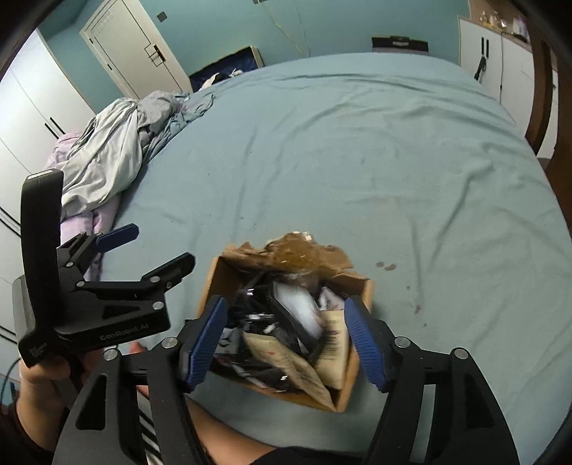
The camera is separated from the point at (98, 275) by 447 mm.
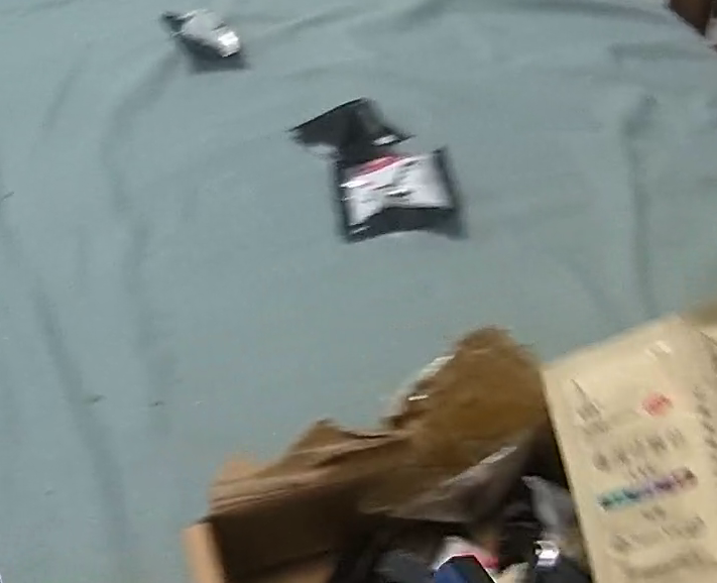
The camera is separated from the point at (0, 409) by 257 mm.
